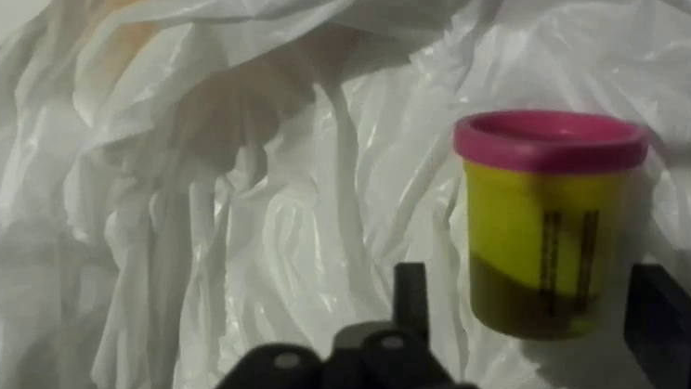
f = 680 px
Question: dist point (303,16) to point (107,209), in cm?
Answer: 9.8

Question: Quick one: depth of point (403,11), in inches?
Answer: 7.7

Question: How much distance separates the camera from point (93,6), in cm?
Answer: 18.7

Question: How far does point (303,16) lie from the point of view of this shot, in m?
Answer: 0.169

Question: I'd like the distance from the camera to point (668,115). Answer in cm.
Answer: 17.8

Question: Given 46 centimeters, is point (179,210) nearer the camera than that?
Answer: yes

